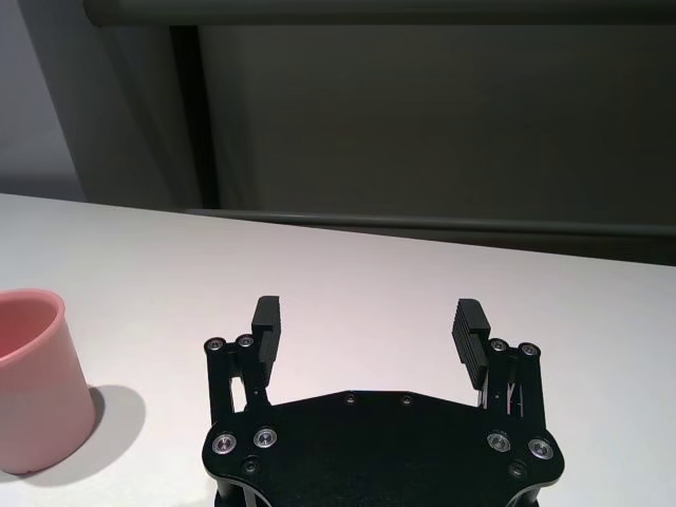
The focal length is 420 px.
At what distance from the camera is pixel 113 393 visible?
278 millimetres

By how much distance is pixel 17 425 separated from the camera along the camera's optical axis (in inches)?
8.22

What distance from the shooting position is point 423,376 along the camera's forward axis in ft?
0.955

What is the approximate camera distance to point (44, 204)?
549 millimetres

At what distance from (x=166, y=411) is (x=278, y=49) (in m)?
0.750

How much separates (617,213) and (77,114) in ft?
3.457

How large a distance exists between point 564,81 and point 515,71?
96mm

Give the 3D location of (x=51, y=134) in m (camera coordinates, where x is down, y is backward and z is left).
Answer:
(-0.173, -0.577, 0.405)

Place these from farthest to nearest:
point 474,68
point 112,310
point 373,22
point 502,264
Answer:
point 474,68 > point 373,22 > point 502,264 > point 112,310

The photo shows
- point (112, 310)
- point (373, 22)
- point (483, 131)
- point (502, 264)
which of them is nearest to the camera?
point (112, 310)

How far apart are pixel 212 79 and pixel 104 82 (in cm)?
27.0

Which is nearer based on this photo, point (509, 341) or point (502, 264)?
point (509, 341)

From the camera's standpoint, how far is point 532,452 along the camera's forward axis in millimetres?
103

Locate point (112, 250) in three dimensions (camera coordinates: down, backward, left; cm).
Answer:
(-0.8, -44.1, 24.3)

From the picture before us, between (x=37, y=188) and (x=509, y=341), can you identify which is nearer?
(x=509, y=341)

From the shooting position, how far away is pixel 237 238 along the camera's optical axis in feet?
1.530

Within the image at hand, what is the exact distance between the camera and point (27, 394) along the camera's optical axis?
0.205 meters

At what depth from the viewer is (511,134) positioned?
852mm

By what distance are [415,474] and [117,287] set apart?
36.5 cm

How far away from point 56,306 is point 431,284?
0.948 feet

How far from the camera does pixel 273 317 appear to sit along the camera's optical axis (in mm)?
161

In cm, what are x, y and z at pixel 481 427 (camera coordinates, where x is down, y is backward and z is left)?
(4.4, -10.7, -3.6)

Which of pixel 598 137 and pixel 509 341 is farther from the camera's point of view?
pixel 598 137
